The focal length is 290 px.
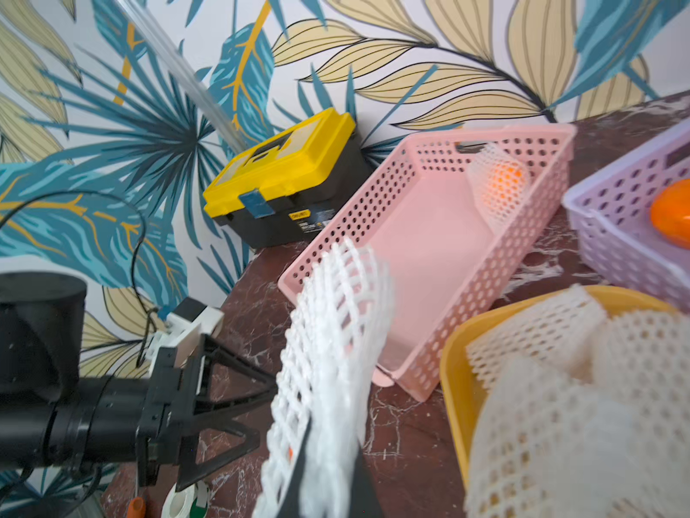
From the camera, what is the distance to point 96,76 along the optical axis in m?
0.539

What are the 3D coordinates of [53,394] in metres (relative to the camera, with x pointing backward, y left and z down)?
(-0.189, 0.201, 0.087)

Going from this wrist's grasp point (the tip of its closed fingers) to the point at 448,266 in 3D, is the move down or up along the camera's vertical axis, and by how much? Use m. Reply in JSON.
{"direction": "up", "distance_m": 0.040}

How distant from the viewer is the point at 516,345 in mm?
240

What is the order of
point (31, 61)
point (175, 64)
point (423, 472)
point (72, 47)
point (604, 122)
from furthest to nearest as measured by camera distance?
point (175, 64), point (72, 47), point (31, 61), point (604, 122), point (423, 472)

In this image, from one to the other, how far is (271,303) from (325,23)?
48.5 cm

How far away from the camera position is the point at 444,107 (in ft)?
1.782

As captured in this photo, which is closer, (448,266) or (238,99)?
(448,266)

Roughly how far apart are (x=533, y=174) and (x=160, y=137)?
0.724 m

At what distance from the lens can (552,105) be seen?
19.14 inches

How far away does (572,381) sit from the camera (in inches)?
7.98

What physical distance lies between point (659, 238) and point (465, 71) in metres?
0.349

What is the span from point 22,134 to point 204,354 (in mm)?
562

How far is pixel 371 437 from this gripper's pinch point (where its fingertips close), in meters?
0.263

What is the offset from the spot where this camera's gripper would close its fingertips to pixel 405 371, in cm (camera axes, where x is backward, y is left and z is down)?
(-16.2, -5.7, 4.2)

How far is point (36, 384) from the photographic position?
17.7 cm

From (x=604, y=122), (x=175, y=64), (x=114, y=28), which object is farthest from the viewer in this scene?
(x=175, y=64)

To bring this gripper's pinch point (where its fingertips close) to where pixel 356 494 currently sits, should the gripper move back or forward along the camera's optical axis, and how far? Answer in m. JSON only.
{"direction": "back", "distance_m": 0.034}

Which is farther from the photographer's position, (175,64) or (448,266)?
(175,64)

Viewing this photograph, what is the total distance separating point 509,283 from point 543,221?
8.2 cm

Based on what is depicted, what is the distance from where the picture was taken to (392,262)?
467mm

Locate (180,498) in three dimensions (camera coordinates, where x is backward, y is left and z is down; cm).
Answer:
(-36.0, 20.9, 28.2)

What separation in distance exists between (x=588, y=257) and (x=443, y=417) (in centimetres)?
21.0

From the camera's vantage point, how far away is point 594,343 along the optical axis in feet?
0.698

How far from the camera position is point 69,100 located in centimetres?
50.5

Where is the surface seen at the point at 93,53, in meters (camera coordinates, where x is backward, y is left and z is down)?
(-0.536, 0.495, -0.376)

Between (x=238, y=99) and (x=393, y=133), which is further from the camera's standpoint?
(x=238, y=99)
